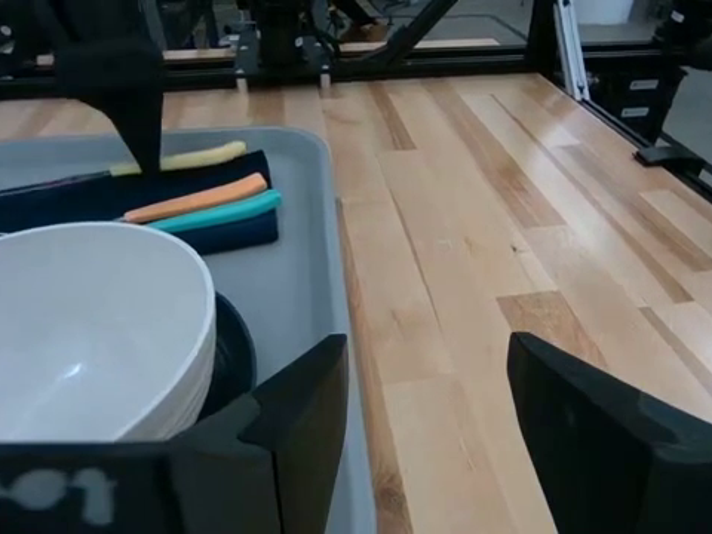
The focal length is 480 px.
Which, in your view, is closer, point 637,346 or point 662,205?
point 637,346

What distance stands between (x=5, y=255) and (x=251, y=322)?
0.420 ft

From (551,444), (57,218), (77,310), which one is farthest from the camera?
(57,218)

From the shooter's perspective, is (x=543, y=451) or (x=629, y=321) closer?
(x=543, y=451)

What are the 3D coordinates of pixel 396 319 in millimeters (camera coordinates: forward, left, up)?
(305, -26, -33)

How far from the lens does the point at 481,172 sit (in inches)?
17.81

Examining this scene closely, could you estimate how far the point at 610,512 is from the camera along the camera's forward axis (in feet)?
0.21

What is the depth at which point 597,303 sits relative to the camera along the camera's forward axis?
12.18 inches

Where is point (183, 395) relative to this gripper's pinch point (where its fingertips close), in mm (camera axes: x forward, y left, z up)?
(65, 79, -25)

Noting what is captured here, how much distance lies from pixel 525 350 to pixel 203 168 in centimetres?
39.6

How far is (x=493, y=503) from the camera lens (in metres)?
0.21

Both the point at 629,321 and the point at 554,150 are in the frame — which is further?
the point at 554,150

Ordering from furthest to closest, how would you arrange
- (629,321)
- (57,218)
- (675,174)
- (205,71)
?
(205,71) > (675,174) > (57,218) > (629,321)

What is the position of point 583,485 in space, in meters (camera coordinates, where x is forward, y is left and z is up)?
(0.072, -0.036, -0.034)

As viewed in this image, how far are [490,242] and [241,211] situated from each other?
191 millimetres

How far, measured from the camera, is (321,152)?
43.2cm

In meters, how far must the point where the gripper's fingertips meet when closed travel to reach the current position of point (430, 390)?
0.16

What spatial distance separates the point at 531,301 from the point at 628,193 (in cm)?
18.8

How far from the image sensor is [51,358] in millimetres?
251

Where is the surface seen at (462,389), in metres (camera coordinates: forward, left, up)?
(0.261, -0.059, -0.067)

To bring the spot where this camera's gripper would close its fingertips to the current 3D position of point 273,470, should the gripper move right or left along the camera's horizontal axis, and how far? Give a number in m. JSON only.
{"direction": "left", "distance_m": 0.028}

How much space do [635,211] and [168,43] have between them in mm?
1894

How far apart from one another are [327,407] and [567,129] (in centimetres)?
53.6

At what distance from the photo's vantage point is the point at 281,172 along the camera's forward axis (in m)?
0.46

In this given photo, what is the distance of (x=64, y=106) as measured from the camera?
60.4 centimetres

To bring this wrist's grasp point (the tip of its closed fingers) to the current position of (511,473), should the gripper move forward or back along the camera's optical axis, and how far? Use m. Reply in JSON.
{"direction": "forward", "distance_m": 0.114}

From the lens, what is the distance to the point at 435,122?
0.55m
